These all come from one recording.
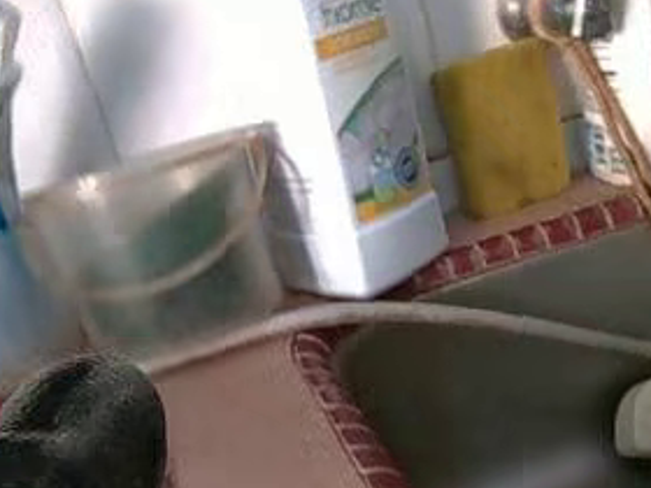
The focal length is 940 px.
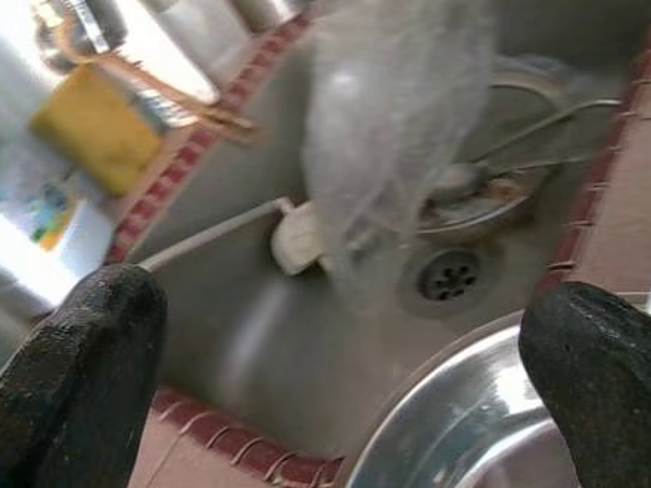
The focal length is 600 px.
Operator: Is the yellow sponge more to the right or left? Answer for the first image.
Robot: right
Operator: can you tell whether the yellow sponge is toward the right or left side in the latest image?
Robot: left
